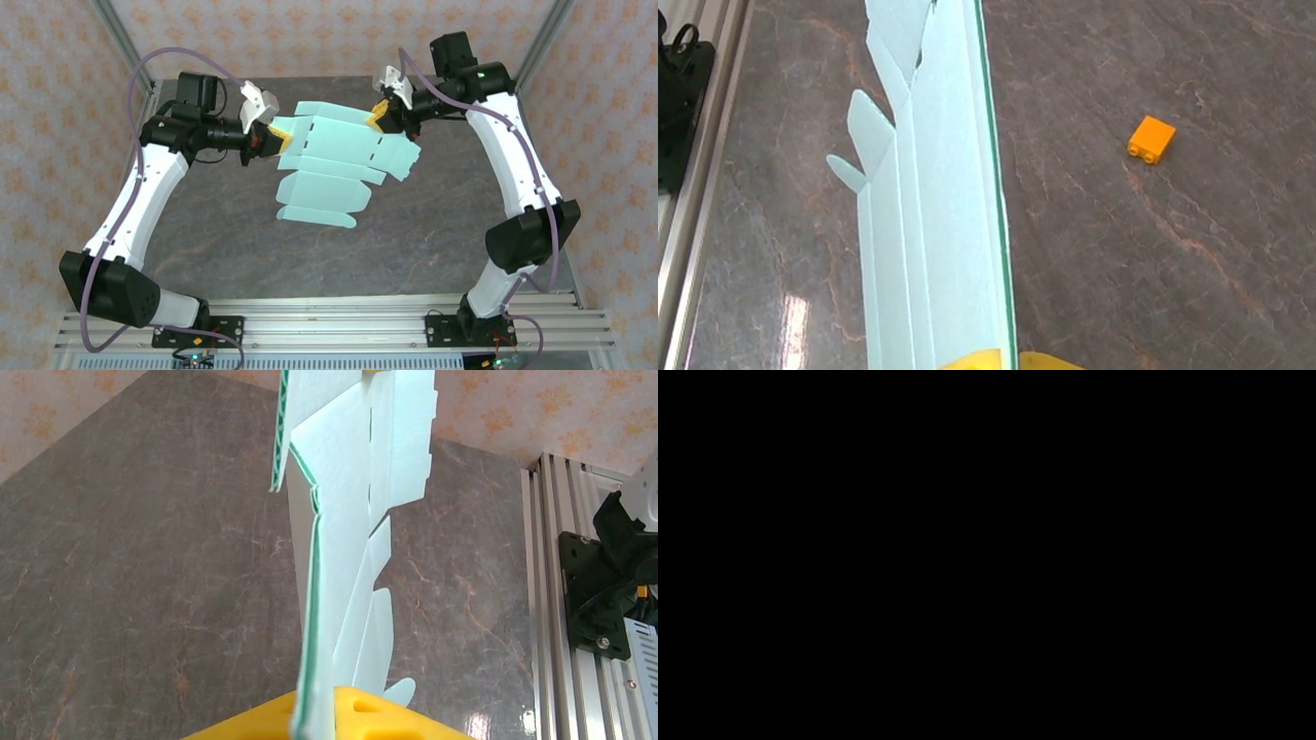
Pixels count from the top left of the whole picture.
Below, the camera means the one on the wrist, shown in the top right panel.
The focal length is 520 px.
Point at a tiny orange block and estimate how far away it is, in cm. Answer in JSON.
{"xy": [1151, 140], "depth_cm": 49.4}
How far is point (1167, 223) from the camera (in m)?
0.465
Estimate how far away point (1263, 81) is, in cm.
55.2
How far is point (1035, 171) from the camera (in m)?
0.496
